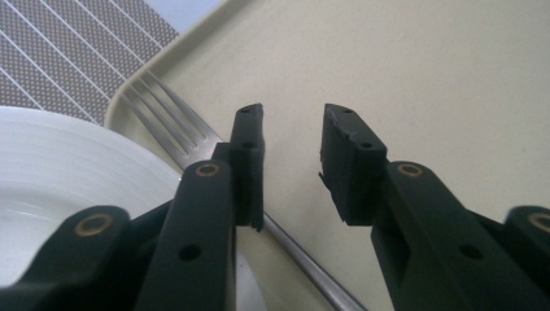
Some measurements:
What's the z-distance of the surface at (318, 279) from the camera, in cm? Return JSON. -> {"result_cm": 13.0}
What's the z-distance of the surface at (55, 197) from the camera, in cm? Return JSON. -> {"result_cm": 10.9}
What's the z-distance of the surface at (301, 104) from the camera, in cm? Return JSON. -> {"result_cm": 14.6}
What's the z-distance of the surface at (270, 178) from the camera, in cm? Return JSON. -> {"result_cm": 13.8}
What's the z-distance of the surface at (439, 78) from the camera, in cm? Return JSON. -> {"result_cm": 15.3}
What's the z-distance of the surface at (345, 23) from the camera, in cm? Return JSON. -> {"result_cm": 15.4}
